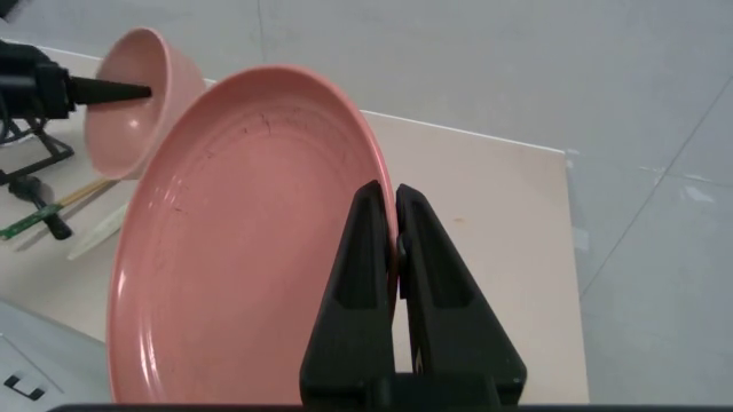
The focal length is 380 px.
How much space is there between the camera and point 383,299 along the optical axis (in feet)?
0.26

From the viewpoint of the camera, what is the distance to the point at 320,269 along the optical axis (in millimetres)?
143

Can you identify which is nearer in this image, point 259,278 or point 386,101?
point 259,278

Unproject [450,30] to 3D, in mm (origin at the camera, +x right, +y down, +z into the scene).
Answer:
(149, -303, 632)

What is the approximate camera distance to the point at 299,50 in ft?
2.50

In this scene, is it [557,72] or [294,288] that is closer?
[294,288]

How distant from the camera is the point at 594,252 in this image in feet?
2.64

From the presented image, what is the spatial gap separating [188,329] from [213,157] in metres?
0.08

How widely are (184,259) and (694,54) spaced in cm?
71.0

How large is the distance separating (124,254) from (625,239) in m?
0.87

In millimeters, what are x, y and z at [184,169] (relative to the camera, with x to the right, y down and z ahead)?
(-90, -19, 188)

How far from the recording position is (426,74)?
2.287 feet

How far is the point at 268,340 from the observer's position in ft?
0.49

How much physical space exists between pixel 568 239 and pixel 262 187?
474 mm

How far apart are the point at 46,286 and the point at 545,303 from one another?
1.814ft

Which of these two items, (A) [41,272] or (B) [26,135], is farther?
(B) [26,135]

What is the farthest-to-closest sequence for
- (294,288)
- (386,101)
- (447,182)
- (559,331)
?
(386,101), (447,182), (559,331), (294,288)

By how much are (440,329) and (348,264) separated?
0.03 m

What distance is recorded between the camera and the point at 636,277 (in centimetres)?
80.9

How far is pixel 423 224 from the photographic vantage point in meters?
0.10

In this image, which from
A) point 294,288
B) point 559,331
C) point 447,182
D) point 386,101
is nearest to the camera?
point 294,288

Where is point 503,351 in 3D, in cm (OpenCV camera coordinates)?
(2.6, 2.7, 6.9)

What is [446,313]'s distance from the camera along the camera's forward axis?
0.249ft
